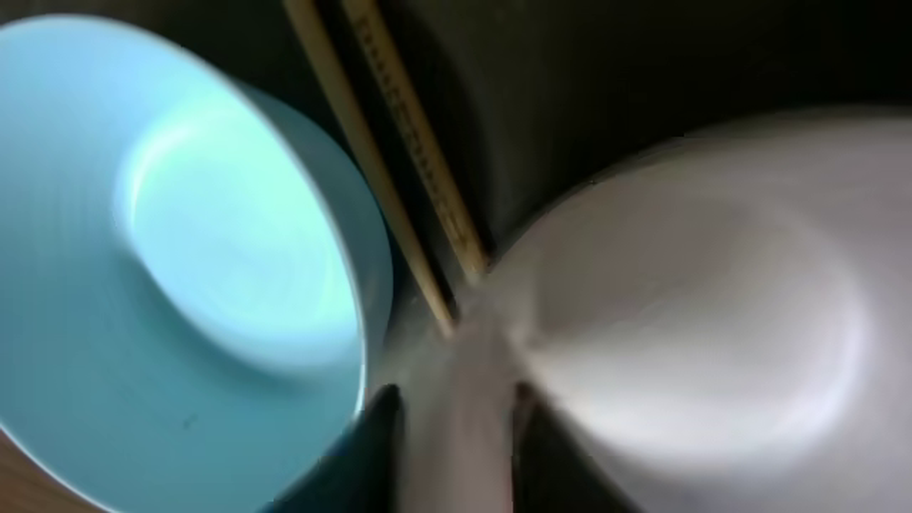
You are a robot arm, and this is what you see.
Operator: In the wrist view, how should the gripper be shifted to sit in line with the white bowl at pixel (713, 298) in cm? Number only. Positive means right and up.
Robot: (6.1, 1.8)
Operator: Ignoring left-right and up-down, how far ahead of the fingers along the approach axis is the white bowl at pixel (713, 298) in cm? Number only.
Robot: 2.1
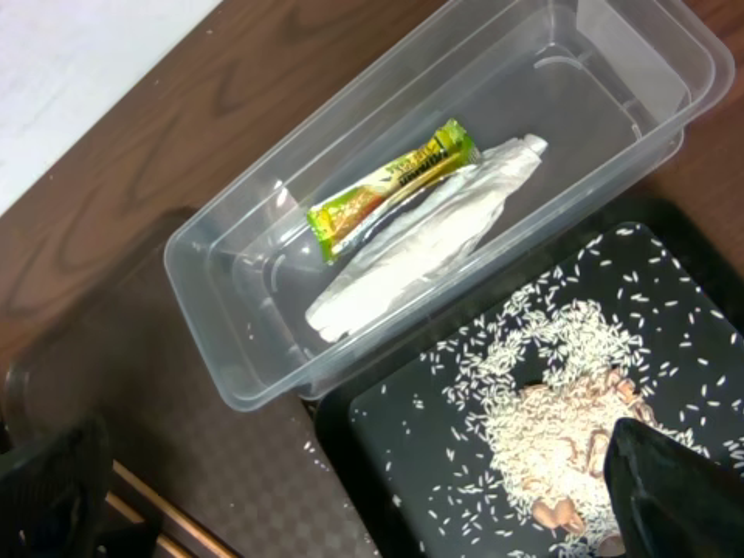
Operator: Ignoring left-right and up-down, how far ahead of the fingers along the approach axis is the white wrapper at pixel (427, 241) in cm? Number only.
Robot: 25.6
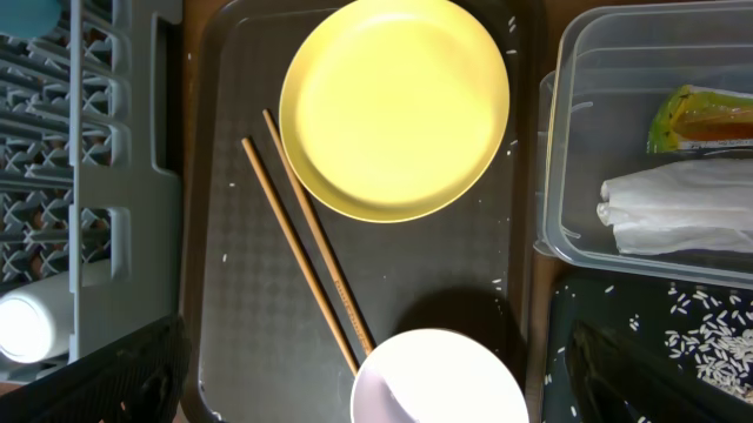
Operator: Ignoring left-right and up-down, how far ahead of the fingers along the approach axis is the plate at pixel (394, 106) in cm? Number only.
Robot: 25.3
